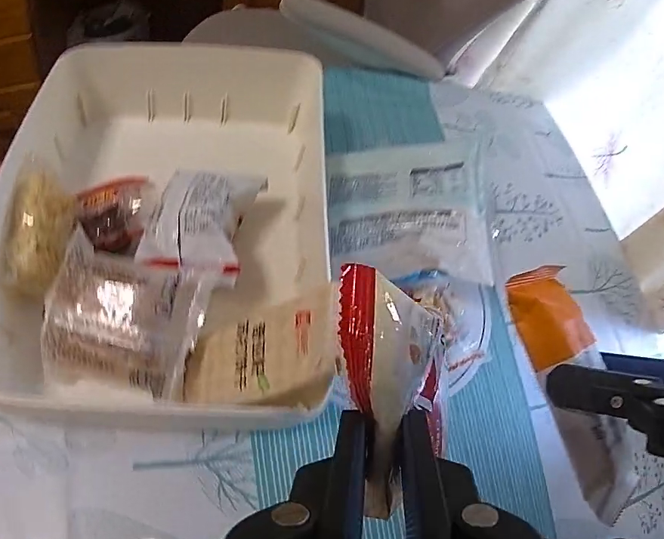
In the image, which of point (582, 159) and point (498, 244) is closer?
point (498, 244)

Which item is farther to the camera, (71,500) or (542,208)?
(542,208)

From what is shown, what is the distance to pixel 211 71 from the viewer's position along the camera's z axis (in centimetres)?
39.5

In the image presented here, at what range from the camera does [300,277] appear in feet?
1.24

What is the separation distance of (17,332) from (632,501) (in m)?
0.56

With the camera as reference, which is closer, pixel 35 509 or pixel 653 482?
pixel 35 509

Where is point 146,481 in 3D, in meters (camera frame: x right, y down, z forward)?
(-0.132, 0.143, 0.281)

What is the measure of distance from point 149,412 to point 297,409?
0.09 meters

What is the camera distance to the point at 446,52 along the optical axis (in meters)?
0.64

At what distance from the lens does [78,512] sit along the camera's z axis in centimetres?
25.8

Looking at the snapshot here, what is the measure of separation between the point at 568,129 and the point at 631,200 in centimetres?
16.2

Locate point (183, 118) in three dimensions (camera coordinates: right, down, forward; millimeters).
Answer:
(-151, -154, 438)

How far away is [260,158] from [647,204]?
433 millimetres

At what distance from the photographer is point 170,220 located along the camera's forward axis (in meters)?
0.32

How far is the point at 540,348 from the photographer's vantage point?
0.687 feet

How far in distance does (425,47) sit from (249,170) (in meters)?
0.43

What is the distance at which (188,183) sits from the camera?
13.74 inches

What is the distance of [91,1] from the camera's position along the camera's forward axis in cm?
118.1

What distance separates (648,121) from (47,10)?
131.4cm

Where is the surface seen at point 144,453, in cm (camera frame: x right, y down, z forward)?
(-13.4, 12.5, 29.1)

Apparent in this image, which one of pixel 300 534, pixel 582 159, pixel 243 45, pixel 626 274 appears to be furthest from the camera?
pixel 243 45

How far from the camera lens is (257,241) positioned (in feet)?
1.29

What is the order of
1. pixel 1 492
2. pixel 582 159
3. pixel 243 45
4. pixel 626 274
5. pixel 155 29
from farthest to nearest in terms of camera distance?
pixel 155 29 → pixel 243 45 → pixel 582 159 → pixel 626 274 → pixel 1 492
